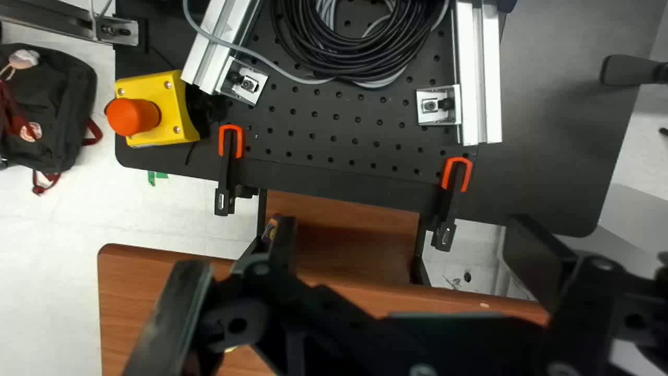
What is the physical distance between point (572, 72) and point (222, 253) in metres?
1.136

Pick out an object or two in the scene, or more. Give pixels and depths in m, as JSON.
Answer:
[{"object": "orange button", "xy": [154, 112], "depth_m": 0.422}, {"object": "black base plate", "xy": [334, 119], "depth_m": 0.441}]

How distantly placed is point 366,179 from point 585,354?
1.258 feet

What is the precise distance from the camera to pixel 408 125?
0.432 m

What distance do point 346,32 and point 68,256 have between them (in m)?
1.404

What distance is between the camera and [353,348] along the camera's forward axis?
0.079 metres

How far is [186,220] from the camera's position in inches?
50.36

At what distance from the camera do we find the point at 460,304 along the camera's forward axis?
45.4 centimetres

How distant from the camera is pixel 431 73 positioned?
418mm

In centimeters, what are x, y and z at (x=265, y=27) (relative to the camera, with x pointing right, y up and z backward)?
(-7.7, 17.9, -42.4)

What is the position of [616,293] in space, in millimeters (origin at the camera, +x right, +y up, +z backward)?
(71, -27, -97)

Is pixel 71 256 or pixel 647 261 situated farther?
pixel 71 256

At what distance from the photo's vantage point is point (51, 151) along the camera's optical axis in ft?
3.875

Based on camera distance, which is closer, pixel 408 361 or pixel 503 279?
pixel 408 361

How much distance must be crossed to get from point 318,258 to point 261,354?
1055 mm

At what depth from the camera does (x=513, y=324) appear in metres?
0.095

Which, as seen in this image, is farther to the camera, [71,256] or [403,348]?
[71,256]

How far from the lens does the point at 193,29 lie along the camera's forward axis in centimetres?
43.8
